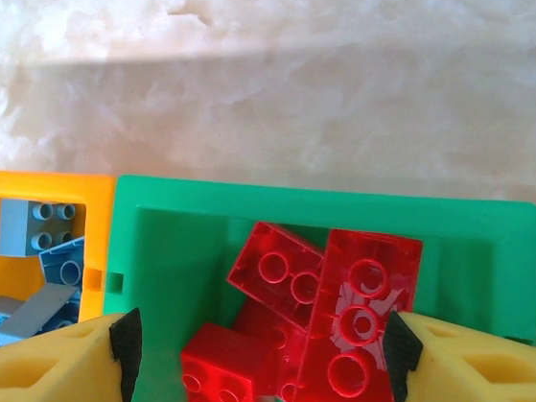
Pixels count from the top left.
(1) Seen from the camera, does reaching the red legos at (360, 305) from its left put the hand between the blue legos at (43, 228) and the red legos at (360, 305)?
Solution: yes
(2) If the robot exchanged the positions of the red legos at (360, 305) and the blue legos at (43, 228), would the blue legos at (43, 228) appear on the left or right of the red legos at (360, 305)?
Solution: right
(3) If you slide a sheet of paper up over the printed photo from its bottom edge, which of the blue legos at (43, 228) or the red legos at (360, 305) gets hidden first?
Solution: the red legos
(4) Suppose one were moved onto the camera's line of sight to the other, both keeping their distances. Which of the blue legos at (43, 228) or the red legos at (360, 305) would do the blocking?
Solution: the red legos
